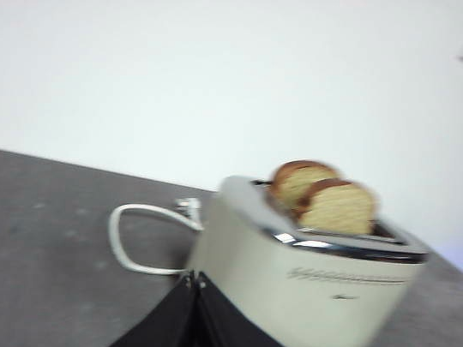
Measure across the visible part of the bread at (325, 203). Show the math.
Real span ≈ 9.0 cm
Endpoints: (298, 200), (374, 210)
Span in the image = sqrt((374 - 298)^2 + (210 - 200)^2) = 77 px
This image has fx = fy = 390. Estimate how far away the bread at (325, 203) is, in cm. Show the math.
Distance from the camera = focal length * real span / span in the image = 390 * 9.0 / 77 = 45.6 cm
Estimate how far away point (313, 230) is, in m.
0.396
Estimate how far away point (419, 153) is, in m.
1.081
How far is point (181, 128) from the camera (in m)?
0.862
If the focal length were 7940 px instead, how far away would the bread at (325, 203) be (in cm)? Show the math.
Distance from the camera = focal length * real span / span in the image = 7940 * 9.0 / 77 = 928.1 cm
